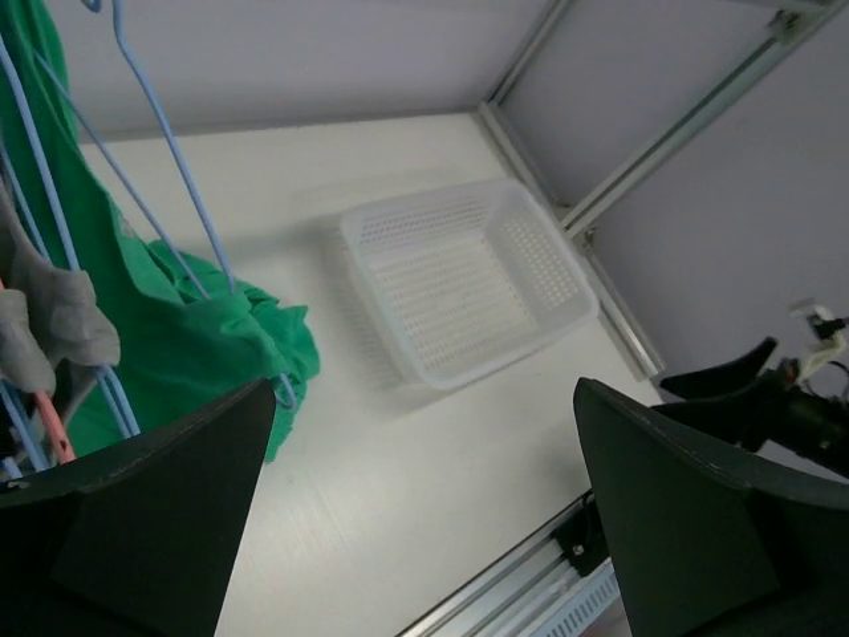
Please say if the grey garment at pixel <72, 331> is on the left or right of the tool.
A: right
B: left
B
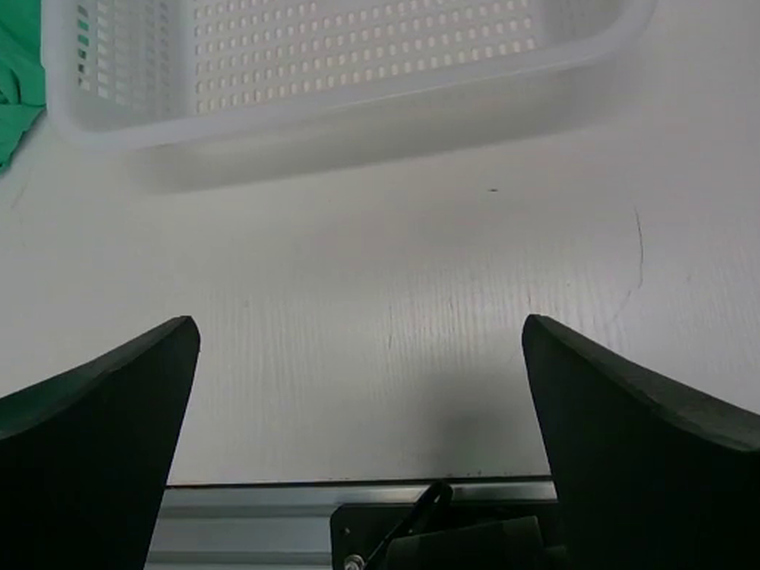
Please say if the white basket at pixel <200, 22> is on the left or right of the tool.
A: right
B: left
B
